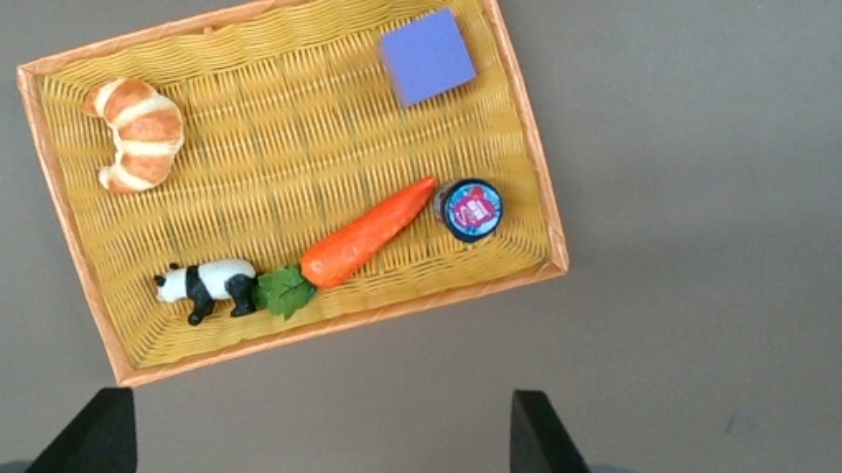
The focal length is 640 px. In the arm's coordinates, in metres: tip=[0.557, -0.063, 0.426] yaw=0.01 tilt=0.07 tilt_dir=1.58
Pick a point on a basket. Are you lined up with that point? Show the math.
Basket: pixel (300, 137)
Spot straight below the gripper: (352, 249)
Gap right in the picture ≈ -0.046 m
Gap up in the picture ≈ 0.098 m
Picture right, in the arm's axes = (cos(yaw), sin(yaw)) = (cos(0.01), sin(0.01)) = (1.000, 0.010)
Picture up, in the arm's axes = (-sin(yaw), cos(yaw)) = (-0.010, 1.000)
Move = gap right × picture right + gap up × picture up = -0.046 × (1.000, 0.010) + 0.098 × (-0.010, 1.000) = (-0.047, 0.098) m
Target = tip + move = (0.557, -0.063) + (-0.047, 0.098) = (0.510, 0.035) m
Length of the move = √((-0.047)² + 0.098²) = 0.109 m
Lined up (within 0.02 m)? 0.109 ≥ 0.02, so no
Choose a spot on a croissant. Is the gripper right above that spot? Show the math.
Croissant: pixel (144, 121)
Spot straight below the gripper: (352, 249)
Gap right in the picture ≈ -0.172 m
Gap up in the picture ≈ 0.113 m
Picture right, in the arm's axes = (cos(yaw), sin(yaw)) = (cos(0.01), sin(0.01)) = (1.000, 0.010)
Picture up, in the arm's axes = (-sin(yaw), cos(yaw)) = (-0.010, 1.000)
Move = gap right × picture right + gap up × picture up = -0.172 × (1.000, 0.010) + 0.113 × (-0.010, 1.000) = (-0.173, 0.111) m
Target = tip + move = (0.557, -0.063) + (-0.173, 0.111) = (0.384, 0.048) m
Length of the move = √((-0.173)² + 0.111²) = 0.206 m
Lined up (within 0.02 m)? 0.206 ≥ 0.02, so no
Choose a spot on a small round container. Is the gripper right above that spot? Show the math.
Small round container: pixel (468, 205)
Spot straight below the gripper: (352, 249)
Gap right in the picture ≈ 0.092 m
Gap up in the picture ≈ 0.038 m
Picture right, in the arm's axes = (cos(yaw), sin(yaw)) = (cos(0.01), sin(0.01)) = (1.000, 0.010)
Picture up, in the arm's axes = (-sin(yaw), cos(yaw)) = (-0.010, 1.000)
Move = gap right × picture right + gap up × picture up = 0.092 × (1.000, 0.010) + 0.038 × (-0.010, 1.000) = (0.092, 0.039) m
Target = tip + move = (0.557, -0.063) + (0.092, 0.039) = (0.649, -0.024) m
Length of the move = √(0.092² + 0.039²) = 0.100 m
Lined up (within 0.02 m)? 0.100 ≥ 0.02, so no
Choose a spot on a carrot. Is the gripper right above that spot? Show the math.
Carrot: pixel (333, 257)
Spot straight below the gripper: (352, 249)
Gap right in the picture ≈ -0.017 m
Gap up in the picture ≈ -0.008 m
Picture right, in the arm's axes = (cos(yaw), sin(yaw)) = (cos(0.01), sin(0.01)) = (1.000, 0.010)
Picture up, in the arm's axes = (-sin(yaw), cos(yaw)) = (-0.010, 1.000)
Move = gap right × picture right + gap up × picture up = -0.017 × (1.000, 0.010) + (-0.008) × (-0.010, 1.000) = (-0.017, -0.008) m
Target = tip + move = (0.557, -0.063) + (-0.017, -0.008) = (0.540, -0.071) m
Length of the move = √((-0.017)² + (-0.008)²) = 0.019 m
Lined up (within 0.02 m)? 0.019 < 0.02, so yes
